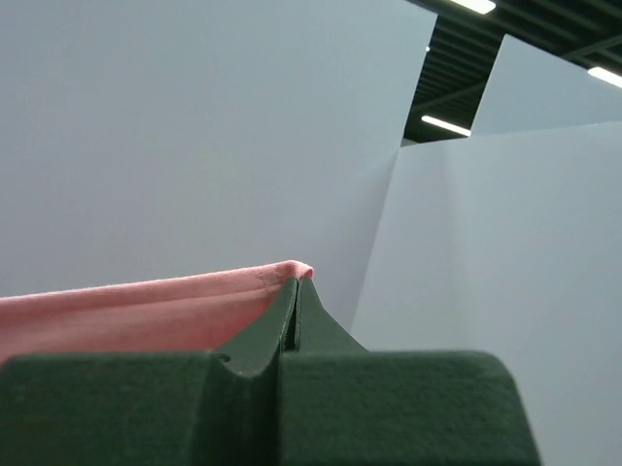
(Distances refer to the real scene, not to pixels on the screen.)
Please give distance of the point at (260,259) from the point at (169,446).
It comes to 769 mm.
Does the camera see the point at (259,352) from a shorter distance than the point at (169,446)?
no
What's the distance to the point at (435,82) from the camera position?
2972 mm.
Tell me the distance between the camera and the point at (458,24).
The depth is 2312 mm.
